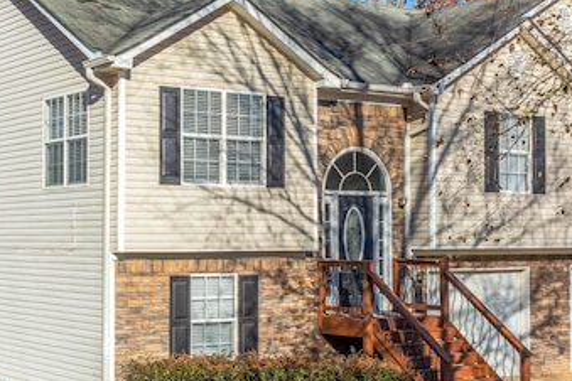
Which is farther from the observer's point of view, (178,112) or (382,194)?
(382,194)

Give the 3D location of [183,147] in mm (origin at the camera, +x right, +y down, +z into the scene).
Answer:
(-1496, -625, 14876)

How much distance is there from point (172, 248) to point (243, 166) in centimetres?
176

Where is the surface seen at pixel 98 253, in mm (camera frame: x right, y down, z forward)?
(-2706, 917, 14738)

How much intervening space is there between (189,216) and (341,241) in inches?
141

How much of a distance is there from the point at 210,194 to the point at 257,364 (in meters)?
2.69

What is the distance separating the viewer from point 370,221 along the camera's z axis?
1791 cm

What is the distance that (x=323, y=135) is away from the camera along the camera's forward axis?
55.7 ft

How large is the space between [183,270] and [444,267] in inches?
167

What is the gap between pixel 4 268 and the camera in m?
17.3

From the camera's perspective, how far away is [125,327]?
572 inches

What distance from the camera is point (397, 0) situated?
1410 inches

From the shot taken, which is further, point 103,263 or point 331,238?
point 331,238

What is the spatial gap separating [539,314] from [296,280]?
6149 millimetres

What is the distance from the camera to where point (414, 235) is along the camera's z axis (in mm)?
18092

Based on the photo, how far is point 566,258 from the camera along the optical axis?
20.5 m

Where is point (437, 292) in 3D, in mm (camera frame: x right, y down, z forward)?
(2629, 1772, 18253)

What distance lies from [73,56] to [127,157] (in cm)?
217

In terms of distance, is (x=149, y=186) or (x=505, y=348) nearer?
(x=149, y=186)

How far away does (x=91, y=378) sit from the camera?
14936 millimetres

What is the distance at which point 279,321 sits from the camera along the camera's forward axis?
16.0 m
